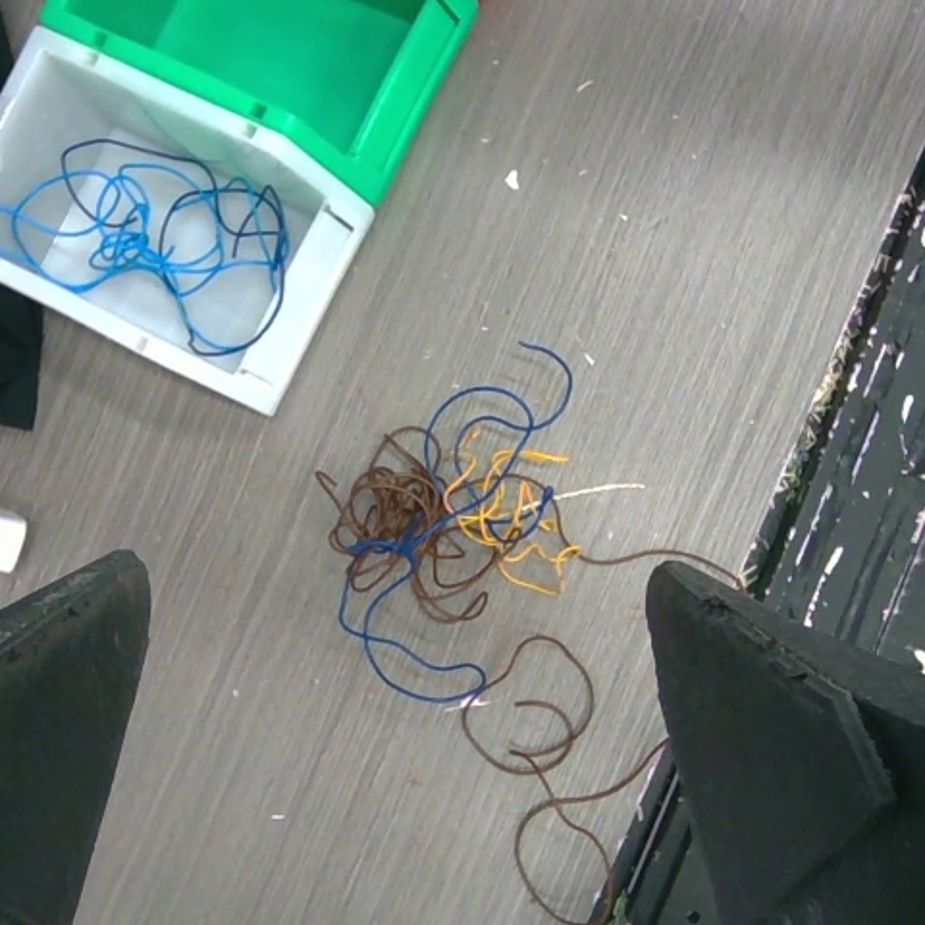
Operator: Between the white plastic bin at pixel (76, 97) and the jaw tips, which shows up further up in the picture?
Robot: the white plastic bin at pixel (76, 97)
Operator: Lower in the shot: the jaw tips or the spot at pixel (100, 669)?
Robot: the spot at pixel (100, 669)
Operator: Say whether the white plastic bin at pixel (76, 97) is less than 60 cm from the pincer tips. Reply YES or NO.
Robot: YES
